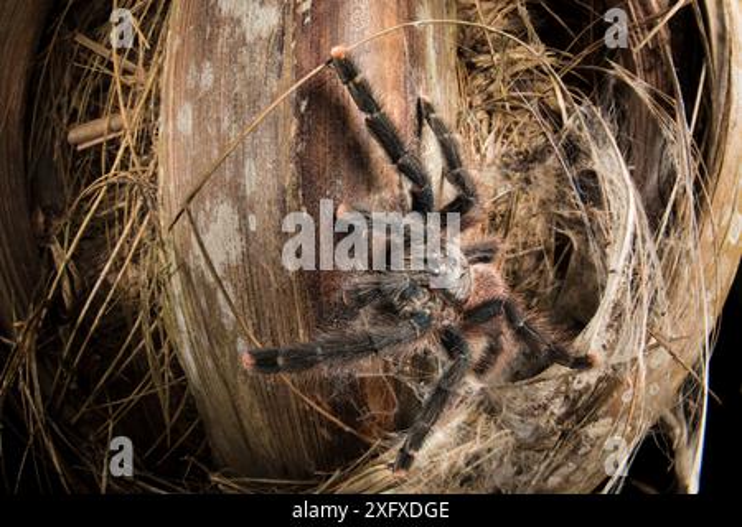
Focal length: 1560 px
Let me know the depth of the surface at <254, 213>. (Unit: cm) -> approximately 42.6 centimeters
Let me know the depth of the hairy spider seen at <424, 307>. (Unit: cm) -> approximately 44.0 centimeters
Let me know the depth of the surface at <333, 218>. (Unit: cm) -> approximately 42.6 centimeters
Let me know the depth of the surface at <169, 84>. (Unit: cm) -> approximately 43.8 centimeters
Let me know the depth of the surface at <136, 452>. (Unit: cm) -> approximately 49.6 centimeters
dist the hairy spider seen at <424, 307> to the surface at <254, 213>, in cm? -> approximately 5.5 centimeters
